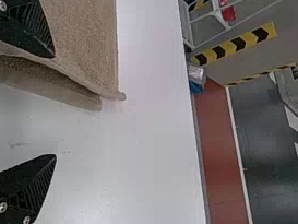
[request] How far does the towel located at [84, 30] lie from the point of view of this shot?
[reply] 29 centimeters.
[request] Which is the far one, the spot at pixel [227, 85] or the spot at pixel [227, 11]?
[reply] The spot at pixel [227, 85].
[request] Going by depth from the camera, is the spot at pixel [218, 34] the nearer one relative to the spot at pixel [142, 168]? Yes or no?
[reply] No.
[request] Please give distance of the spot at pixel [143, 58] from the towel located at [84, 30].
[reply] 13 centimeters.
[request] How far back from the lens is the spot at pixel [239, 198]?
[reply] 260 centimeters.
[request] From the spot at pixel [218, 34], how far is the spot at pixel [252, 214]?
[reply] 205 centimeters.
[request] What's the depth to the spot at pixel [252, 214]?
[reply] 276 centimeters.
